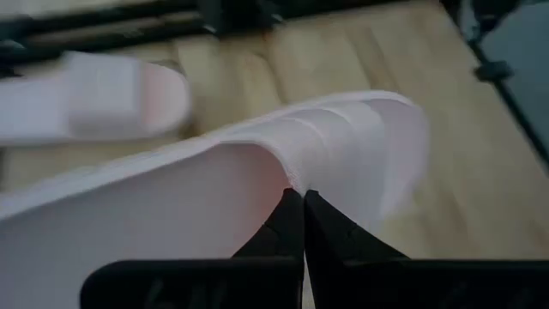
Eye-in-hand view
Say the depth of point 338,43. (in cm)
45.3 cm.
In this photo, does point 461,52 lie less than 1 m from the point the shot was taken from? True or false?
True
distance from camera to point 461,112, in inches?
Close to 16.3 in.
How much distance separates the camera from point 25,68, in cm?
Roughly 40.0 cm.
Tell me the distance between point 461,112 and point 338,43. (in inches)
That's roughly 8.6 in.
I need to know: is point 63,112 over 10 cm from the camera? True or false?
True
